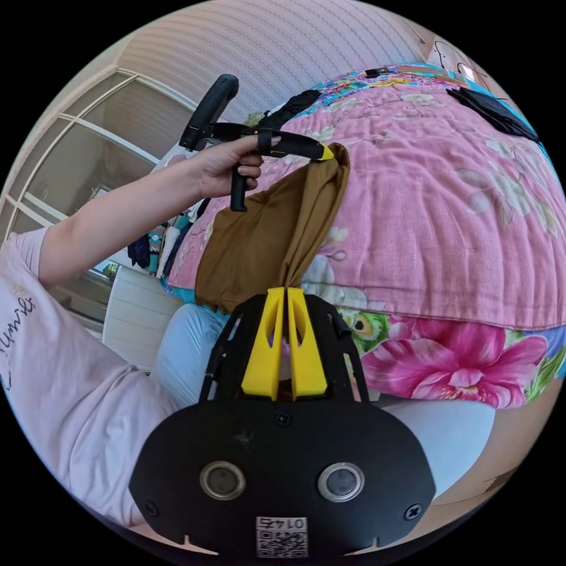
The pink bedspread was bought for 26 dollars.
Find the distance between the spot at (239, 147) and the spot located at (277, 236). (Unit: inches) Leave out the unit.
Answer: 5.4
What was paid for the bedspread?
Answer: 26 dollars
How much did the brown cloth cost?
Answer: Can't tell from the photo.
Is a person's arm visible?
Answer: Yes, a person's bare arm is visible on the left.
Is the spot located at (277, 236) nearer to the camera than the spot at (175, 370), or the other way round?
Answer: spot located at (277, 236)
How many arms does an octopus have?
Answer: An octopus has eight arms.
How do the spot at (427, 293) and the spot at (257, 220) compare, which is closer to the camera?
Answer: spot at (427, 293)
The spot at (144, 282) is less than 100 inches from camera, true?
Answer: yes
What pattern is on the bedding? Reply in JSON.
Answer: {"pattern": "floral"}
